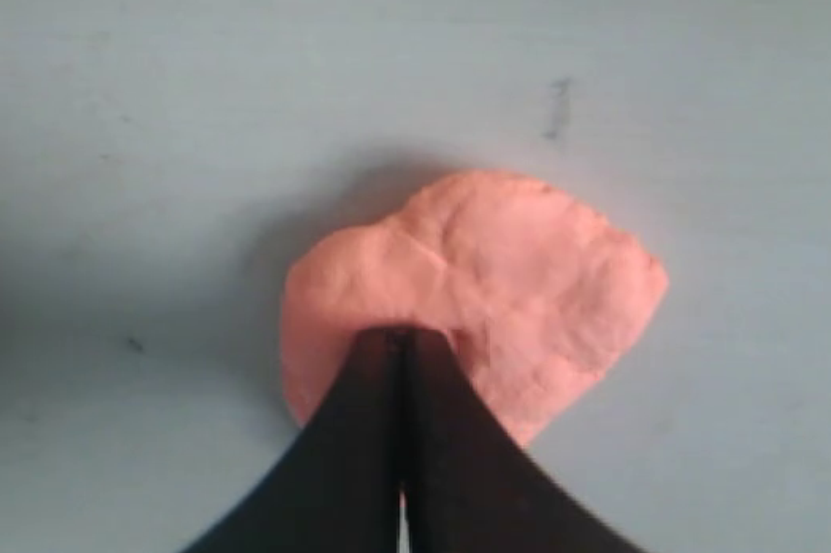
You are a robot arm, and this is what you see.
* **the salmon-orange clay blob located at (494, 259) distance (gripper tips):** 0.024 meters
